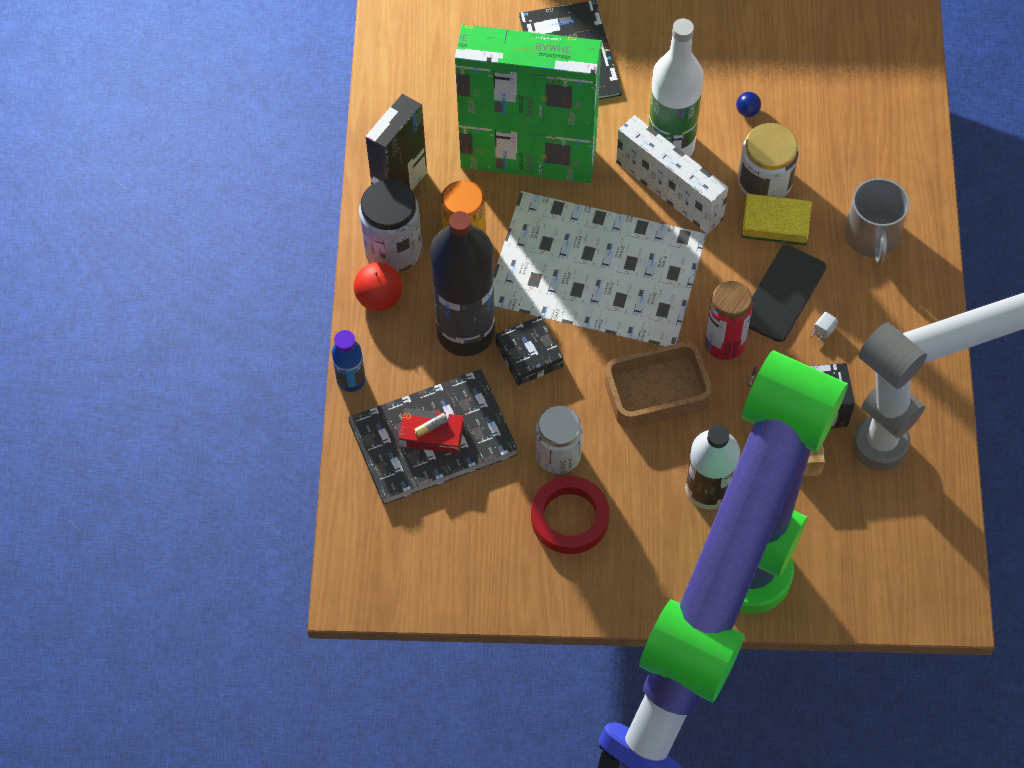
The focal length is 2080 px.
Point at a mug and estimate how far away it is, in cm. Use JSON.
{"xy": [876, 218], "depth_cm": 321.1}
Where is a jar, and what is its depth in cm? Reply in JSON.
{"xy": [558, 439], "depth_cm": 293.0}
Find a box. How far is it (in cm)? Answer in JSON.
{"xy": [527, 102], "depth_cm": 308.3}
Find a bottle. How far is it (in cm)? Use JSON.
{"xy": [711, 467], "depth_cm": 287.7}
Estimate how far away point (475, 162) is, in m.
3.245
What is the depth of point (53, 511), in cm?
375.0
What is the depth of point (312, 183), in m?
4.074
